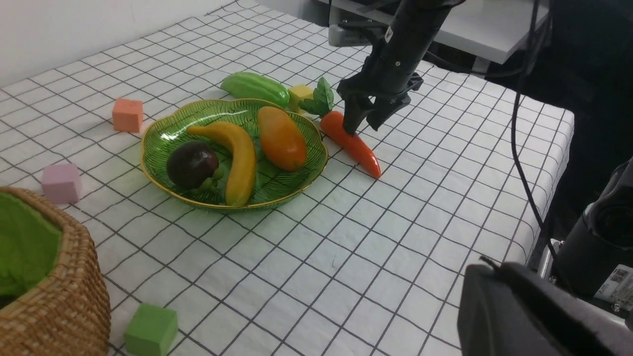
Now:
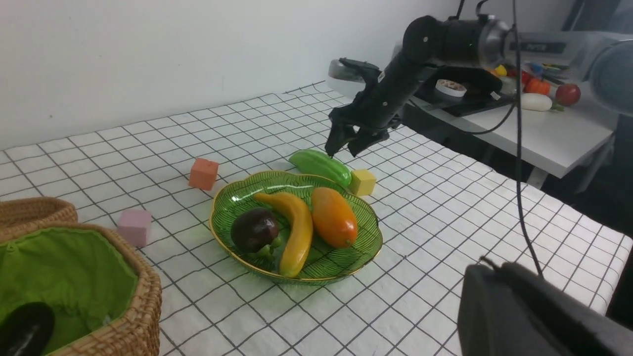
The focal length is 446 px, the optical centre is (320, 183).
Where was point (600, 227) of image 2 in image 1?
[542, 106]
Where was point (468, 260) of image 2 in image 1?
[417, 159]
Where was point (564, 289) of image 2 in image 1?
[510, 172]
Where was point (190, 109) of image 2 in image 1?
[103, 48]
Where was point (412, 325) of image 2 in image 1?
[368, 230]
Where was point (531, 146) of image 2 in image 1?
[470, 35]
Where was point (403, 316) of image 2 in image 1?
[358, 223]
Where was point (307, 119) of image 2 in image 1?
[235, 40]
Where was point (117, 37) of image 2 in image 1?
out of view
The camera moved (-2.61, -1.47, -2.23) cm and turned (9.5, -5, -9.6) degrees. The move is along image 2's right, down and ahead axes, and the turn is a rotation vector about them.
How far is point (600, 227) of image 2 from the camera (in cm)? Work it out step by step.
In image 1: (542, 106)
Lens distortion: small
Corrected for the turn = (542, 106) rotated by (-9.5, 5, 9.6) degrees = (595, 221)
Parallax in y = 221 - 227 = -6 px, too small to triangulate
Estimated depth ~ 92.7 cm
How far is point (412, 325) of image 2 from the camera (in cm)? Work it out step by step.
In image 1: (368, 230)
Lens distortion: small
Corrected for the turn = (368, 230) rotated by (-9.5, 5, 9.6) degrees = (395, 319)
Parallax in x = 395 - 412 = -17 px
Pixels from centre = 395 - 320 = 75 px
Depth = (focal length * move right - pixels from centre * move ahead) / parallax = (446 * (-2.61) - 75 * (-2.23)) / (-17) = (-1164.06 - (-167.25)) / (-17) = -996.81 / (-17) = 58.6 cm
